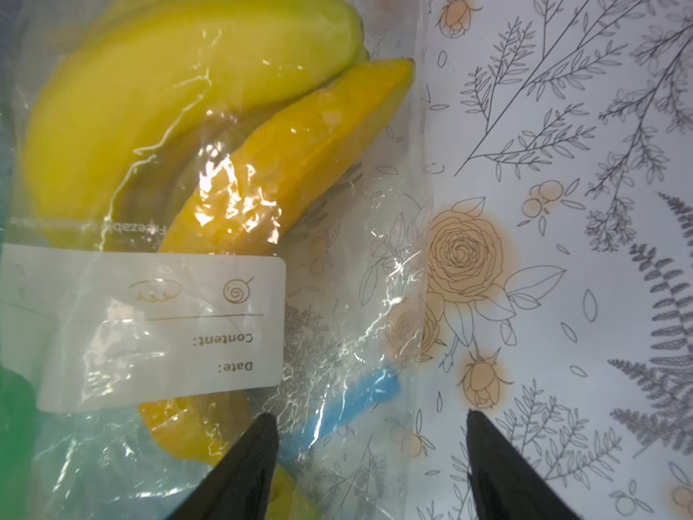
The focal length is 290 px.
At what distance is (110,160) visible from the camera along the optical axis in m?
0.106

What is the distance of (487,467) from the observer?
75 millimetres

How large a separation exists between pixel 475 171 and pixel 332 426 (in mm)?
144

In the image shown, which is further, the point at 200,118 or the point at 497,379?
the point at 497,379

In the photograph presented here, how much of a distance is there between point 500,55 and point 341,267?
0.128m

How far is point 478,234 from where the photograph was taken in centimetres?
13.7

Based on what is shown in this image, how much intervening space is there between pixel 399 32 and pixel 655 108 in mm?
127

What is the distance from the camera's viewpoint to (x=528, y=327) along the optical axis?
125mm

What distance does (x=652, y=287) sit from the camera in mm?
110

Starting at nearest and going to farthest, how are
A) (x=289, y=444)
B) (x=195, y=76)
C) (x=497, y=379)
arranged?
(x=195, y=76) → (x=497, y=379) → (x=289, y=444)

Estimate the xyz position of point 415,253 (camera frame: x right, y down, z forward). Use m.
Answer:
(0.036, -0.003, 0.148)

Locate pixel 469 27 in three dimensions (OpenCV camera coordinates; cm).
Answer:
(6.4, -11.3, 14.8)

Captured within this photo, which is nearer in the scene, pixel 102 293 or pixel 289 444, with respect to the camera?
pixel 102 293

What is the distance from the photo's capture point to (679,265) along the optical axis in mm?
107

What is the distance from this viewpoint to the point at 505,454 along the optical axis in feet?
0.233

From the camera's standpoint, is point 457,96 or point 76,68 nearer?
point 76,68

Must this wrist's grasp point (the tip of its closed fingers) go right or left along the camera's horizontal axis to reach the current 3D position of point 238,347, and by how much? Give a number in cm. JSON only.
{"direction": "left", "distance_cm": 4.7}

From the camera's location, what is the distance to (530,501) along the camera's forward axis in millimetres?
58

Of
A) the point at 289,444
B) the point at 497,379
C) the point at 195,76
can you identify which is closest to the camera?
the point at 195,76

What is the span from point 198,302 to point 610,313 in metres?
0.163

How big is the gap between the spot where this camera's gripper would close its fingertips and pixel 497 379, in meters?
0.070

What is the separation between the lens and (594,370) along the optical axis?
0.114m

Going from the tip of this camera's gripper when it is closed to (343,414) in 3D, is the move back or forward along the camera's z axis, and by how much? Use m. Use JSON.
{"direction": "forward", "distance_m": 0.060}

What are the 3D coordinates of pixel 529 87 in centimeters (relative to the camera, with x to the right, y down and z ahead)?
(8.8, -7.7, 13.4)

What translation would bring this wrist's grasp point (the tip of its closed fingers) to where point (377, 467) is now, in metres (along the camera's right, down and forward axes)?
(0.009, 0.046, 0.051)

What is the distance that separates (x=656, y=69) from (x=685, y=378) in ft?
0.393

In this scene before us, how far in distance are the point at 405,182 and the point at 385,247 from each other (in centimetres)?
3.4
